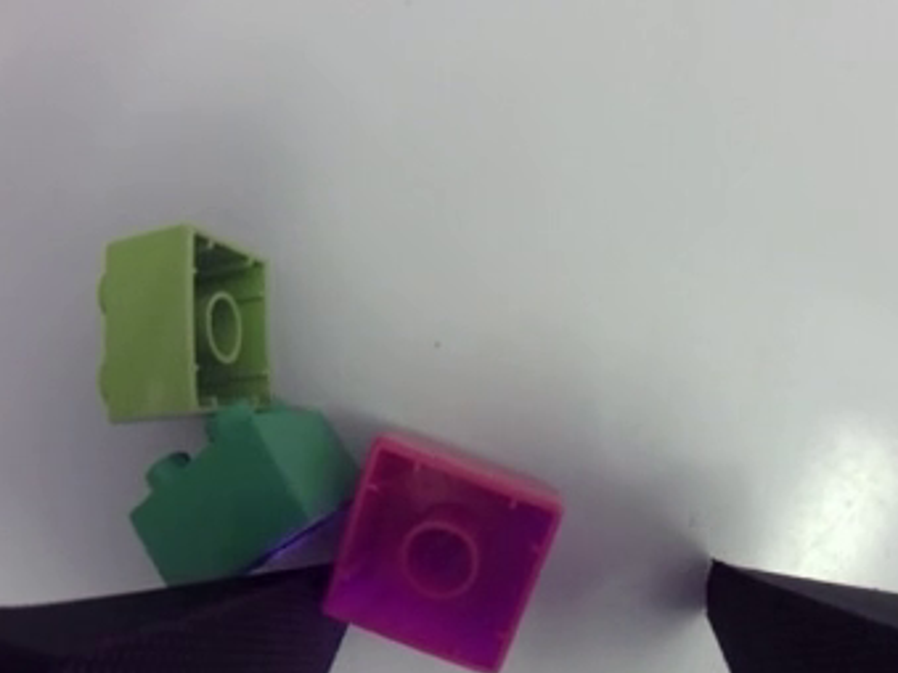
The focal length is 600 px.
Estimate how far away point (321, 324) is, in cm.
11.3
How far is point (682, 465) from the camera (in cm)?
11.4
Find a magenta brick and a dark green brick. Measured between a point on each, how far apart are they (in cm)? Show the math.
Magenta brick: pixel (443, 549), depth ≈ 9.7 cm
Dark green brick: pixel (231, 494), depth ≈ 8.3 cm
Offset across the image ≈ 3.3 cm
Depth offset = 9.7 - 8.3 = 1.4 cm
Total distance = sqrt(offset across the image^2 + depth offset^2) = sqrt(3.3^2 + 1.4^2) = 3.6 cm
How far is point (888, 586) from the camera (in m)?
0.12
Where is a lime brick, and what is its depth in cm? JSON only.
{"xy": [192, 321], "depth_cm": 8.3}
